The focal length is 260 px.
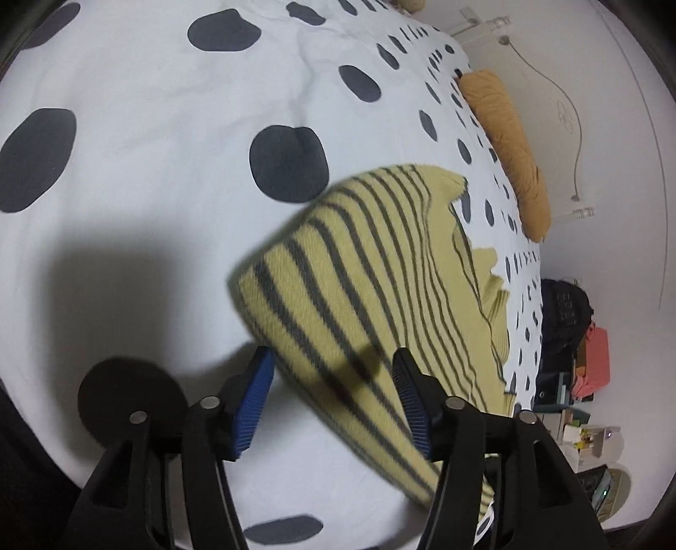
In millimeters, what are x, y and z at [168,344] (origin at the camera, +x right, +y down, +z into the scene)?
(-71, 26, 94)

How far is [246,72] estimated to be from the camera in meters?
0.130

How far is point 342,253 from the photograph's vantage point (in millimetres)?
142

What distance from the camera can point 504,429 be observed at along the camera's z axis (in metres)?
0.062

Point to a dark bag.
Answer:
[566, 320]

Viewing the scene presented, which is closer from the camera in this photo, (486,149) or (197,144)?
(197,144)

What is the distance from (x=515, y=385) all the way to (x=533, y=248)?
39.53 inches

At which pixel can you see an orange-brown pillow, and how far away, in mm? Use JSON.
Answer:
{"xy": [508, 147], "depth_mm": 816}

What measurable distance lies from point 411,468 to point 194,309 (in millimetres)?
201

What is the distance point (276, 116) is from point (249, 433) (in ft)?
0.576

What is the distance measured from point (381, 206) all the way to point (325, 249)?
6.2cm

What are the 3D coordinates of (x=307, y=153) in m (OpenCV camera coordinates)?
(-0.017, -0.085, 0.157)

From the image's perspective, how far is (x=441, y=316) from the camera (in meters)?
0.223

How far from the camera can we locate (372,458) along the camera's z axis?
6.14 inches

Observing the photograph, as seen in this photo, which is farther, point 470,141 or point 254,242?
point 470,141

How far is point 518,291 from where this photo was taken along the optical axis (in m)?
0.596

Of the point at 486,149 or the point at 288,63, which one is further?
the point at 486,149

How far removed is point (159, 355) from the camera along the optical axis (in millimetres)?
91

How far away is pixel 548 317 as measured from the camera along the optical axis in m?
1.320
